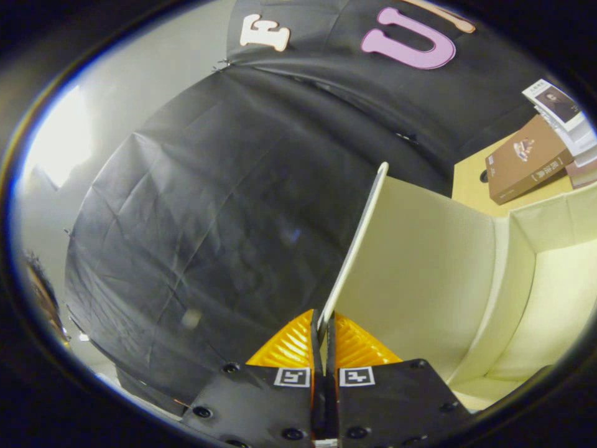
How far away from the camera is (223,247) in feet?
1.908

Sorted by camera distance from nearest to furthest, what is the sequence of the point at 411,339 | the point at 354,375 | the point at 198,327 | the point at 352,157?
1. the point at 354,375
2. the point at 411,339
3. the point at 198,327
4. the point at 352,157

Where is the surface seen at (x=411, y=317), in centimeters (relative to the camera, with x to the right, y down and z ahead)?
(10.4, 10.1, 15.0)

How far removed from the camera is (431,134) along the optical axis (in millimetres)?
649

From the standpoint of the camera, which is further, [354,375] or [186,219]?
[186,219]

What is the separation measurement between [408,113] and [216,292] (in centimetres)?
103.4

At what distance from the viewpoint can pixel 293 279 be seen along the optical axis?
570 millimetres

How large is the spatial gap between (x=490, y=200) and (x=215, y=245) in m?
0.798

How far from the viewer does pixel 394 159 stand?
68.3cm

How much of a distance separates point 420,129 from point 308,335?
92.3 centimetres

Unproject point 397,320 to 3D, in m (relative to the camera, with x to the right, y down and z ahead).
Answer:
(0.087, 0.101, 0.149)

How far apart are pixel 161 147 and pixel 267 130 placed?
1.478 ft

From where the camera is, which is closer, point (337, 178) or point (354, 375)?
point (354, 375)

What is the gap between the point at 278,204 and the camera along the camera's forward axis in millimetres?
617

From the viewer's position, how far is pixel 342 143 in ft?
2.272

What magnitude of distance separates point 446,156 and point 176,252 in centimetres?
113.3

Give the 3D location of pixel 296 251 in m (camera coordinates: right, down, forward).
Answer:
(-0.007, 0.092, 0.587)

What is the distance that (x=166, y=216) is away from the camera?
59.2 centimetres

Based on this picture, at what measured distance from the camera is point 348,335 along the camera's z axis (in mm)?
99

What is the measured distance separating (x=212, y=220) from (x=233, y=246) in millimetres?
116

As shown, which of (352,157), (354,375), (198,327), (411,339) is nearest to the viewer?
(354,375)

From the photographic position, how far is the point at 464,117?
1.563ft

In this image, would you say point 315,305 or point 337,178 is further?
point 337,178
